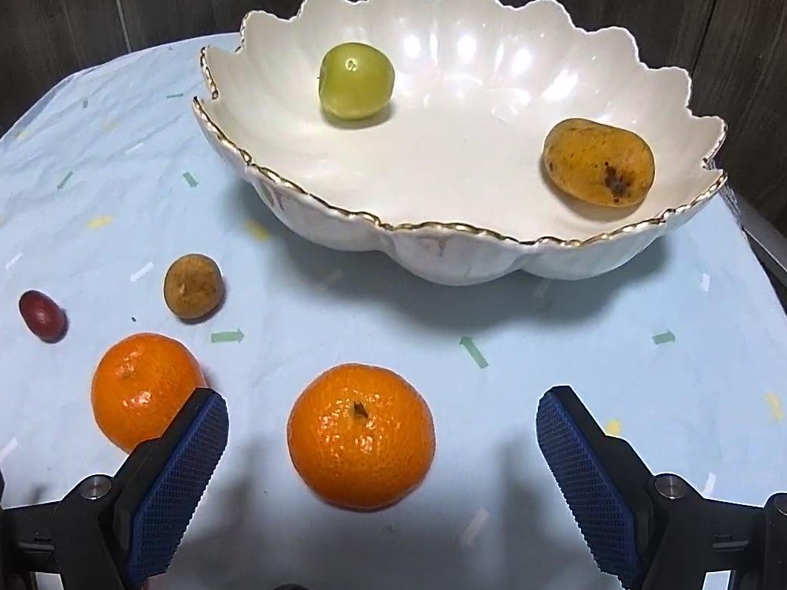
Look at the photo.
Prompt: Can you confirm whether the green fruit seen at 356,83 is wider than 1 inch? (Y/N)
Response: Y.

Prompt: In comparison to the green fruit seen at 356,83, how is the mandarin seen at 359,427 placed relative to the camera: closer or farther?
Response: Closer.

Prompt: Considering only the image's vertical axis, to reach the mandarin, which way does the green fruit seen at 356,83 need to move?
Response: Down.

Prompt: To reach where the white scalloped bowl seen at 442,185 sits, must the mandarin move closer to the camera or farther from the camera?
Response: Farther.

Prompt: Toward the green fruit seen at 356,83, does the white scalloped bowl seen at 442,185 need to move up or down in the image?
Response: Up.

